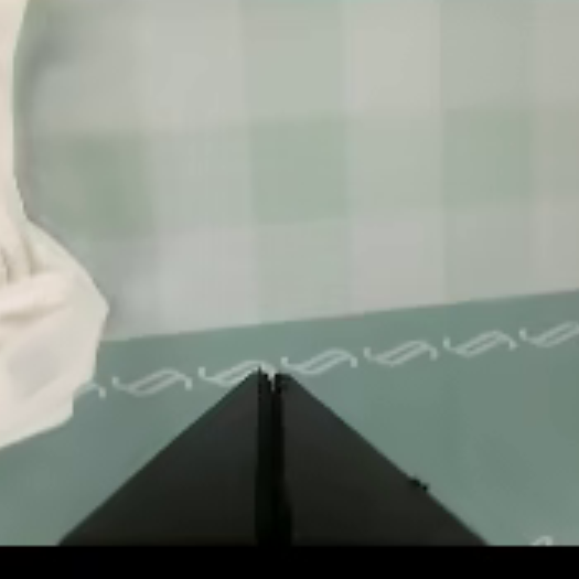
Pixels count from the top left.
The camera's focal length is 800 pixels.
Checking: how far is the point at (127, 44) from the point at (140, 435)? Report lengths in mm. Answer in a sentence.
The Euclidean distance from the point at (127, 44) to the point at (140, 435) measures 154 millimeters.
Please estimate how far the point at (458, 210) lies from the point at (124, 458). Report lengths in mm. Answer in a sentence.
Between the point at (458, 210) and the point at (124, 458), the distance is 172 millimeters.
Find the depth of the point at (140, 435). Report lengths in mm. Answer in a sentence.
The estimated depth of the point at (140, 435) from the camera is 327 millimeters.
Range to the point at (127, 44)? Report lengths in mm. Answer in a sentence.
The distance from the camera to the point at (127, 44) is 295 millimeters.
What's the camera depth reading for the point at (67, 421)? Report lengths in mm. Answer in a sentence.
From the lens, the point at (67, 421) is about 321 millimeters away.
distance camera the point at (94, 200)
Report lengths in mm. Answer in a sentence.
From the viewpoint of this photo, the point at (94, 200) is 306 millimeters away.
